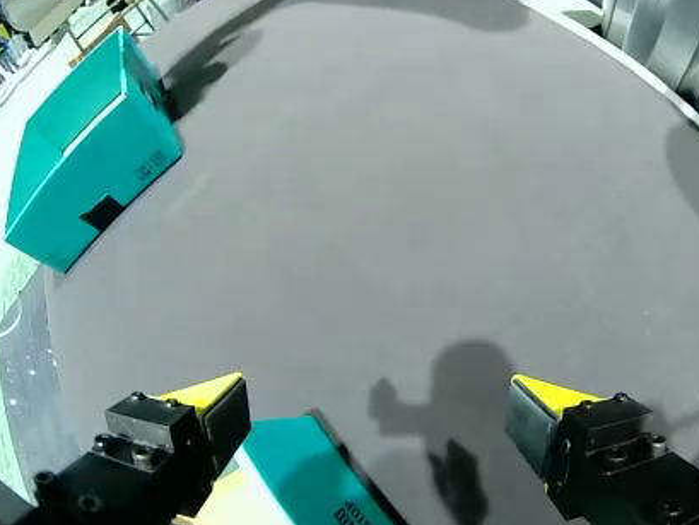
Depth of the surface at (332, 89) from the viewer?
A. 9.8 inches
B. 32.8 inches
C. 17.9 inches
C
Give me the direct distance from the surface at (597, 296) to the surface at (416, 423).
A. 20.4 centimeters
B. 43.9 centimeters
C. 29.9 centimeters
A
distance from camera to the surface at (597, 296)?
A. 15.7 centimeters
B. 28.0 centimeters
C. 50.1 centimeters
B
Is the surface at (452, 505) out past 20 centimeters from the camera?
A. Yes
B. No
A
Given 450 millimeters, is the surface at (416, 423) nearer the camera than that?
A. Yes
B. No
A
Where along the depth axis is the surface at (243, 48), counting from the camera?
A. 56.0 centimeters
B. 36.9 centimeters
A
